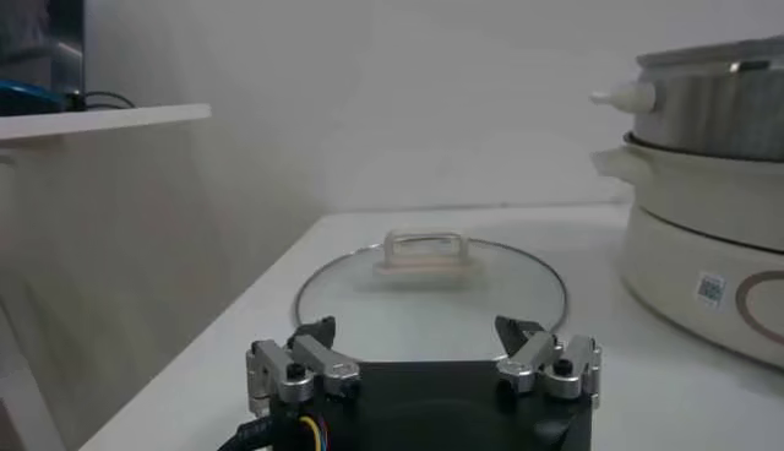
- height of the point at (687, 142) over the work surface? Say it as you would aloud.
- fifteen centimetres
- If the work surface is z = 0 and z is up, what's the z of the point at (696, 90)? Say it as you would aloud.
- nineteen centimetres
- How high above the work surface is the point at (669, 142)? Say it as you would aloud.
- fifteen centimetres
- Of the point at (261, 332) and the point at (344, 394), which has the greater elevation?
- the point at (344, 394)
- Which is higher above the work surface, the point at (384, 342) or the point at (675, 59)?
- the point at (675, 59)
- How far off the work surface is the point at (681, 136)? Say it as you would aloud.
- sixteen centimetres
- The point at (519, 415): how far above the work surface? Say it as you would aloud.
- eleven centimetres
